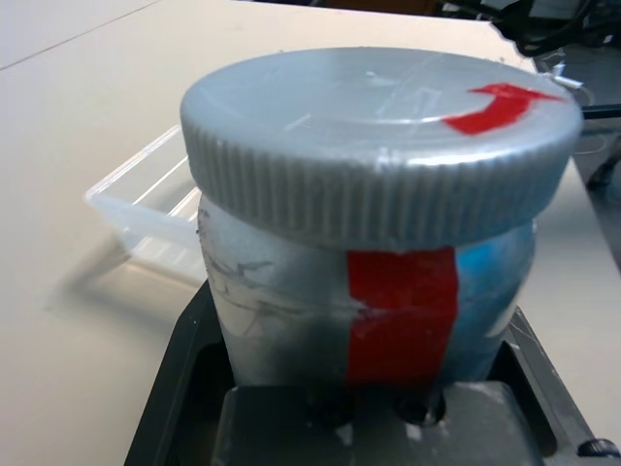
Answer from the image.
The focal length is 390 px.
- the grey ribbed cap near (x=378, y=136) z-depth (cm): 5.3
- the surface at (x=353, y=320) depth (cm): 6.0
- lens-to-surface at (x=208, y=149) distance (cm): 5.6
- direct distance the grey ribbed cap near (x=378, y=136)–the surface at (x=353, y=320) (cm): 2.8
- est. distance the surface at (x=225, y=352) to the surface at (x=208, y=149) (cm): 4.8
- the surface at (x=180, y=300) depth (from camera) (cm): 21.4
